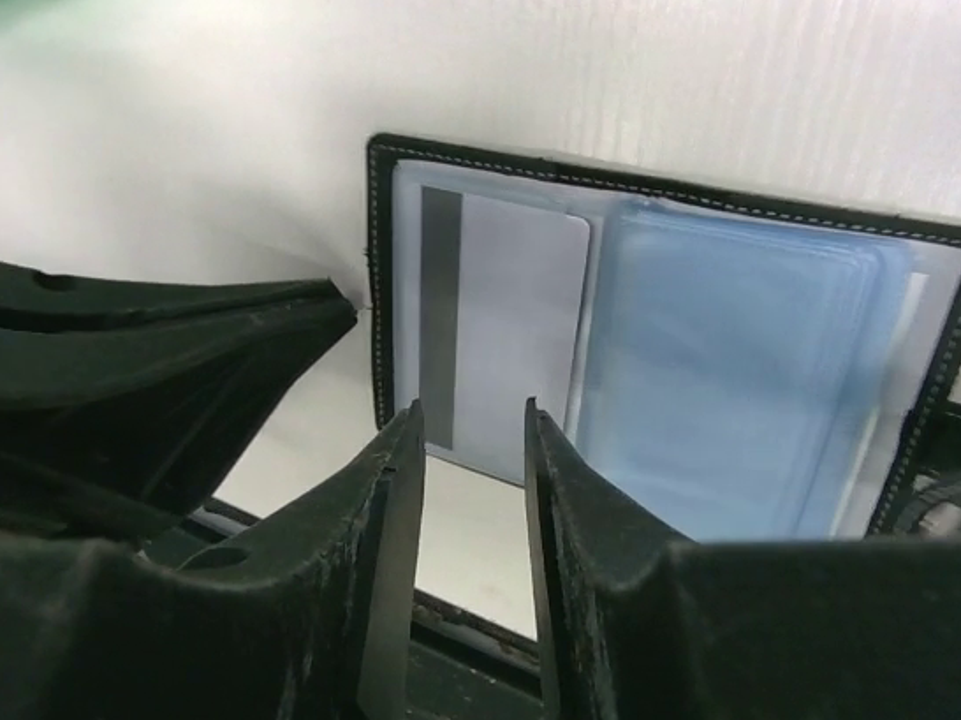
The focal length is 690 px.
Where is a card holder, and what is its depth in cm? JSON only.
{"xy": [745, 356], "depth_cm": 16.8}
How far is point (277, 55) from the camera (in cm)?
19.9
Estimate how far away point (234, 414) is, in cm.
20.0
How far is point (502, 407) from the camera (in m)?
0.209
